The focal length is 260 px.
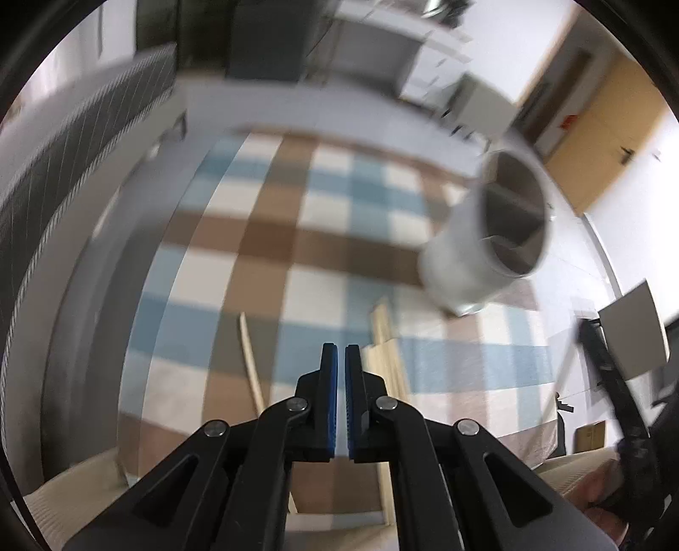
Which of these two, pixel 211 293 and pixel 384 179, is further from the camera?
pixel 384 179

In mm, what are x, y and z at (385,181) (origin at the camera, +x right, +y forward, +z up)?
(76, 402, 177)

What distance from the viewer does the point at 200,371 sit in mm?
212

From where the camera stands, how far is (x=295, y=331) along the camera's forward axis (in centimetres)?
25.4

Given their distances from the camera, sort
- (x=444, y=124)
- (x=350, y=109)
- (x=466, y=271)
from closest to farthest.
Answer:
(x=466, y=271), (x=350, y=109), (x=444, y=124)

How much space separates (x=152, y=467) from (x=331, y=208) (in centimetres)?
37.1

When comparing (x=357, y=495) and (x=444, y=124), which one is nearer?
(x=357, y=495)

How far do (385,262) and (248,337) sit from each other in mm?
184

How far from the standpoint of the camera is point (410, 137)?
1.26 meters

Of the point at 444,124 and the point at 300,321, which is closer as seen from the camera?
the point at 300,321

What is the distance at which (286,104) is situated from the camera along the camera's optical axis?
114.6 cm

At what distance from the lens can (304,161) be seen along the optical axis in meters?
0.38

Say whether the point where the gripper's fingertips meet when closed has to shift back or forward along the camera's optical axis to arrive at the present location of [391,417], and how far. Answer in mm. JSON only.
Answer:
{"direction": "back", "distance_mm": 62}

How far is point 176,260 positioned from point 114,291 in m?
0.50

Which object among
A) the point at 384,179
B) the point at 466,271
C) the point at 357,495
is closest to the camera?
the point at 357,495

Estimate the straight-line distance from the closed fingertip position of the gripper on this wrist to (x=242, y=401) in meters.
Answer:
0.14

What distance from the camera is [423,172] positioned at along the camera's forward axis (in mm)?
449

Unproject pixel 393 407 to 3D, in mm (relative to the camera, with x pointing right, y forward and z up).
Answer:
(17, 72, -36)

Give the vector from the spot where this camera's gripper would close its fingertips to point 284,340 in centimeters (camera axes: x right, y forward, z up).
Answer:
(-5.2, 11.7, -1.5)

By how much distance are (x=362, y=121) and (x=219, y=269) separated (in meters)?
1.32

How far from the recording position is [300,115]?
43.70 inches

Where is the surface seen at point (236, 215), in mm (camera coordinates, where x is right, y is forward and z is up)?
(-128, 302, 92)

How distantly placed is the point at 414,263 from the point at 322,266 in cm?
12.3

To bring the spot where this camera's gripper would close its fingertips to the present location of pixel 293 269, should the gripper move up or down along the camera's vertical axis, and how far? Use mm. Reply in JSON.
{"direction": "up", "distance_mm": 56}

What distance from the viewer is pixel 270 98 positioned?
1.16m

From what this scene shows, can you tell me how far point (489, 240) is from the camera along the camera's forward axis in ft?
0.73

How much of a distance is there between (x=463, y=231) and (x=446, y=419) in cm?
20.0
